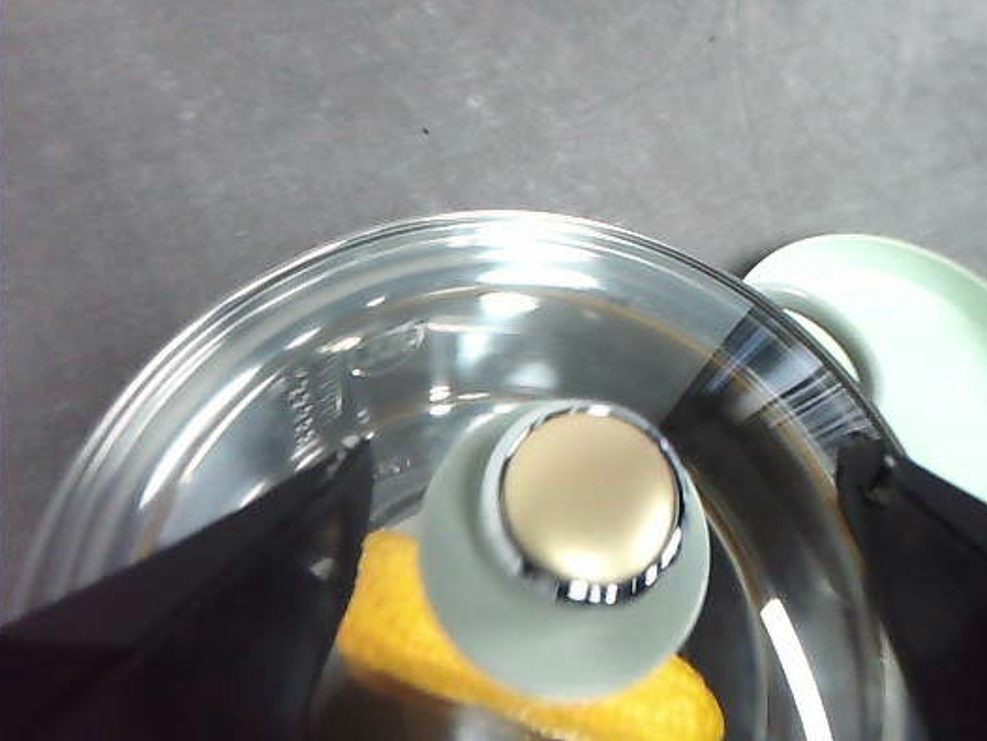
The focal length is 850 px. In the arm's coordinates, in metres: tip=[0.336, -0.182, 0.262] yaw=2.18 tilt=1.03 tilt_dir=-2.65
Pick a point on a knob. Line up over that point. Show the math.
Knob: at (584, 544)
Where the gripper would land: (544, 654)
Error right in the picture ≈ 0.004 m
Error up in the picture ≈ 0.015 m
Picture right, in the arm's axes = (cos(yaw), sin(yaw)) = (cos(2.18), sin(2.18)) = (-0.572, 0.820)
Picture up, in the arm's axes = (-sin(yaw), cos(yaw)) = (-0.820, -0.572)
Move = error right · picture right + error up · picture up = 0.004 · (-0.572, 0.820) + 0.015 · (-0.820, -0.572) = (-0.015, -0.005) m
Goal = tip + move = (0.336, -0.182) + (-0.015, -0.005) = (0.321, -0.187) m
Distance to move = √((-0.015)² + (-0.005)²) = 0.016 m
Lined up before moving (within 0.02 m)? 0.016 < 0.02, so yes
